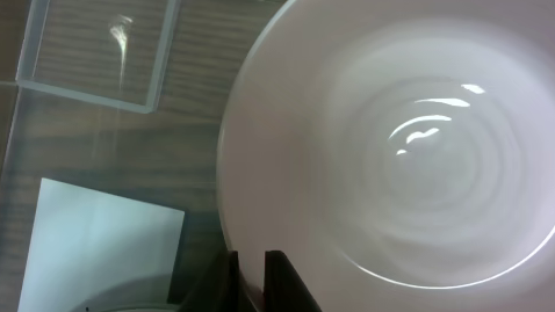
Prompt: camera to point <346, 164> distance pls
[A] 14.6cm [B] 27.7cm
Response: A

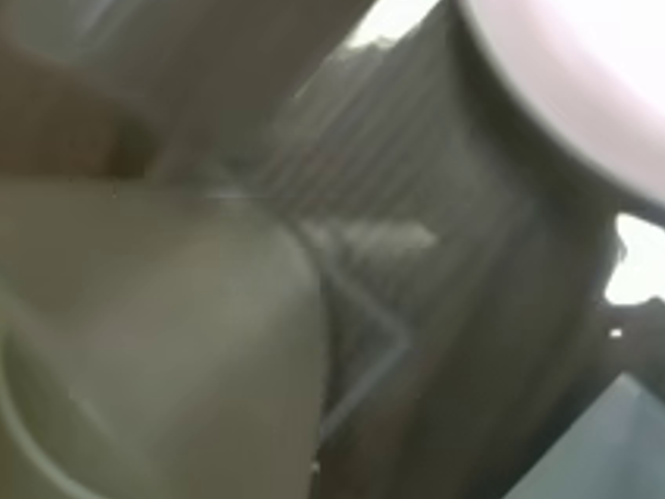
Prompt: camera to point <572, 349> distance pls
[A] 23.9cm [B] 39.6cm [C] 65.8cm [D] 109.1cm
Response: A

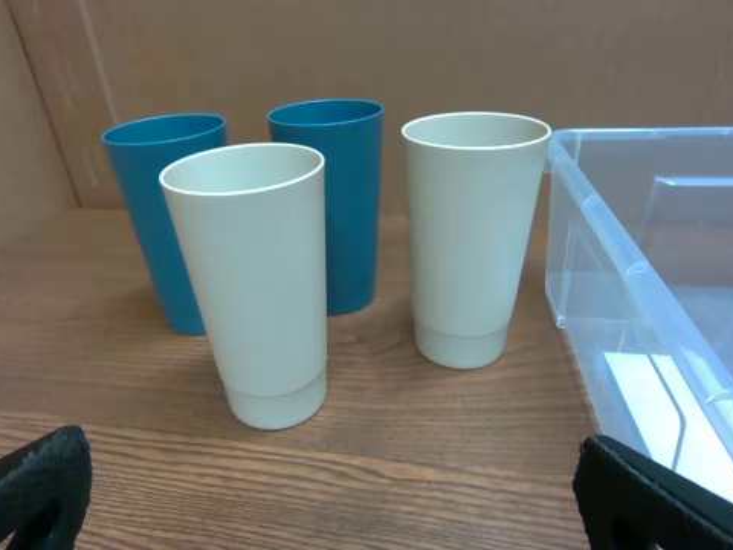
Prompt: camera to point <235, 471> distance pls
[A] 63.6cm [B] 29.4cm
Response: B

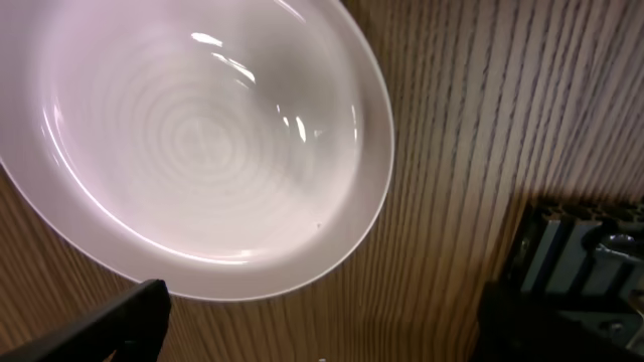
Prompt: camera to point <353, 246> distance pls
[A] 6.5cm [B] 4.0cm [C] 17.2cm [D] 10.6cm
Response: C

